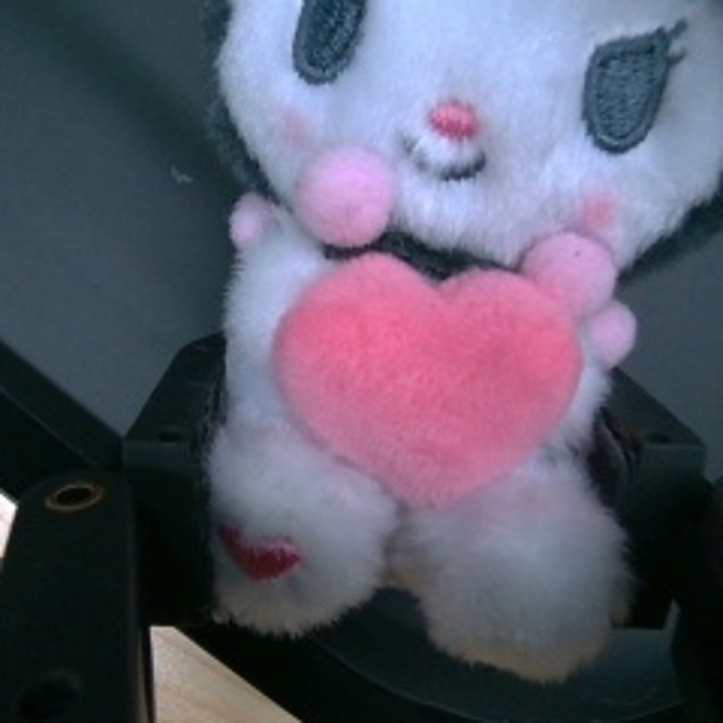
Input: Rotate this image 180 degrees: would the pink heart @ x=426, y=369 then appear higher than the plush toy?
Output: Yes.
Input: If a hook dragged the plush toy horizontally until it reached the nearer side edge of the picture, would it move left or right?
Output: Right.
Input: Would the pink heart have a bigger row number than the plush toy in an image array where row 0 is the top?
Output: Yes.
